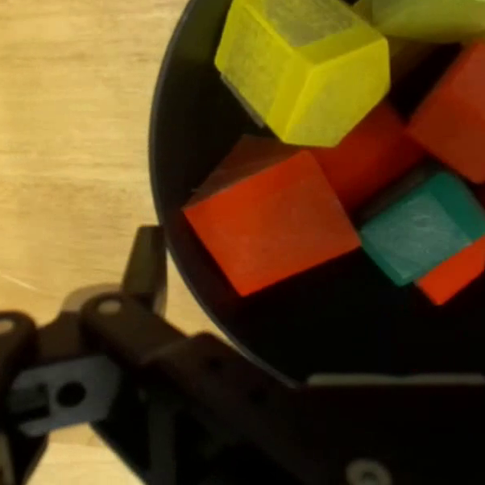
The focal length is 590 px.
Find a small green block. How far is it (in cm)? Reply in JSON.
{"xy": [424, 226], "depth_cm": 18.7}
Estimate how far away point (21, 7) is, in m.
0.23
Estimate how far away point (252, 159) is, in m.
0.19
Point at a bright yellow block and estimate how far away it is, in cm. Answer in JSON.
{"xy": [304, 57], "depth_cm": 15.6}
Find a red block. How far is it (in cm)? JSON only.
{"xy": [275, 222], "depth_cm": 18.8}
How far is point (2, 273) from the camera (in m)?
0.28
